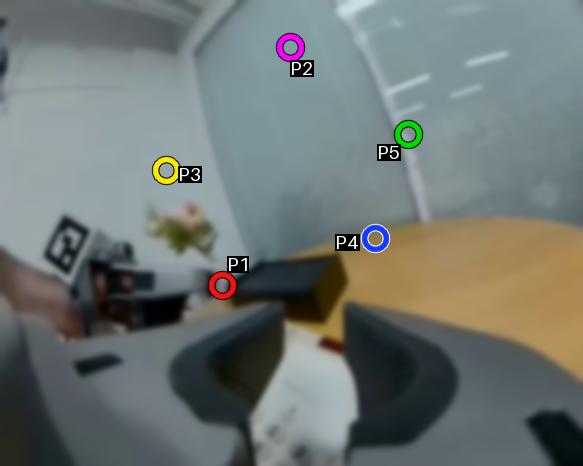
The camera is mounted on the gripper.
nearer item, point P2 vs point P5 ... point P5
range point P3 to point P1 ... 106.6cm
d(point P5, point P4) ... 41.9cm
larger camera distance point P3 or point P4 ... point P3
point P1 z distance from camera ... 52.5cm
